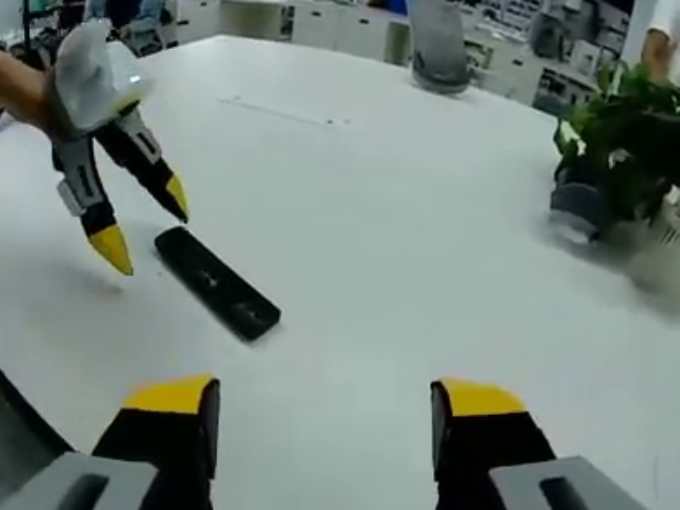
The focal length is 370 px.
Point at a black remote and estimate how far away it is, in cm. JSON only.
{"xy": [226, 294], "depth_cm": 30.5}
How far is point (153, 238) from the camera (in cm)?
36.3
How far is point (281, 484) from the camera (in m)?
0.194
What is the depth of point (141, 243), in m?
0.354
